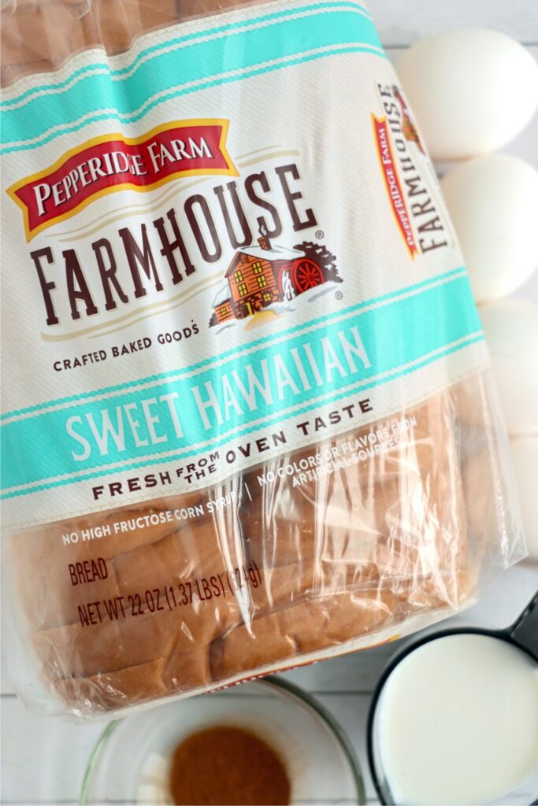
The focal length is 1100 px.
**Looking at this photo, what's the depth of the loaf of bread located at x=254, y=570? Tell me briefly.**
About 30.1 centimeters.

**From where this photo was taken, how far away is pixel x=144, y=111? Tell me briefly.**
About 30.5 centimeters.

**Next, the distance between the loaf of bread located at x=254, y=570 and pixel x=323, y=251. Tell me briefly.**
~8.9 centimeters

**what is distance of pixel x=323, y=251 to the camera
Tell me briefly.**
30.1 centimeters, roughly.

**Based on this photo, what's the distance between pixel x=54, y=403 and pixel x=144, y=111? Answer in a sentence.**
I'd say 8.4 centimeters.

